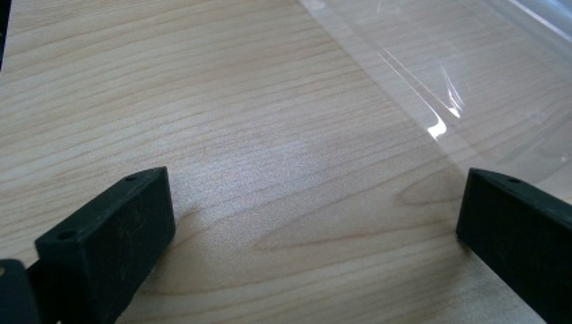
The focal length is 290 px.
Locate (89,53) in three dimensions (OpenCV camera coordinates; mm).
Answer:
(-89, -50, 132)

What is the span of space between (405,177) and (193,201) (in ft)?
0.25

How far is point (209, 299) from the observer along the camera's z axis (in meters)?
0.09

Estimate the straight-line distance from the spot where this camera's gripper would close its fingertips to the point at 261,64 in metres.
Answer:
0.06

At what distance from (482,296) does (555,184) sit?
0.169 ft

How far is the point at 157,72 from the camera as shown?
12.7cm

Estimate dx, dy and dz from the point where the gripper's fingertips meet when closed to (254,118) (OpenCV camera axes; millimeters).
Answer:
(-22, -25, 3)

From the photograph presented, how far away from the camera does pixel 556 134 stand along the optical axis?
0.11 meters

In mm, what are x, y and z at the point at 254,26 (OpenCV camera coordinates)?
(-15, -65, 139)

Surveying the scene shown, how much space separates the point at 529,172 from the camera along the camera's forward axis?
0.346 ft

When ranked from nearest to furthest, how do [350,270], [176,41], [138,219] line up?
[138,219] → [350,270] → [176,41]

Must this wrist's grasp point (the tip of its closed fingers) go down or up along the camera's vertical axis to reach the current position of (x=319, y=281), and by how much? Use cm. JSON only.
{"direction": "down", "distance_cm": 2.9}

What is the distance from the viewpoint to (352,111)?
0.12 m

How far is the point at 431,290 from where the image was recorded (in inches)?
3.48

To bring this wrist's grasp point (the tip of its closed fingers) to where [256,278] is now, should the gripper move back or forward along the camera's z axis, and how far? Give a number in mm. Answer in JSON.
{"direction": "back", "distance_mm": 24}

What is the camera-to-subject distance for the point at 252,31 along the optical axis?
13.8cm

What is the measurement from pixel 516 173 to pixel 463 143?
20 mm

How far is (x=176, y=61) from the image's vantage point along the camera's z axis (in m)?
0.13

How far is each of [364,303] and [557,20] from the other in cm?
16.3

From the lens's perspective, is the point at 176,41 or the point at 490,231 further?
the point at 176,41

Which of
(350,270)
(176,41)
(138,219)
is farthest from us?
(176,41)

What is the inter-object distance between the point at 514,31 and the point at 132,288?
184 mm

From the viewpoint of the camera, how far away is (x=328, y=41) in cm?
13.5

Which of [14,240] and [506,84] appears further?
[506,84]

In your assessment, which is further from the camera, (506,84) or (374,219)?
(506,84)

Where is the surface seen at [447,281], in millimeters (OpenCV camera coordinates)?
(49, 37, 90)

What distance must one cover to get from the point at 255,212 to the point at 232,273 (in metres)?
0.02
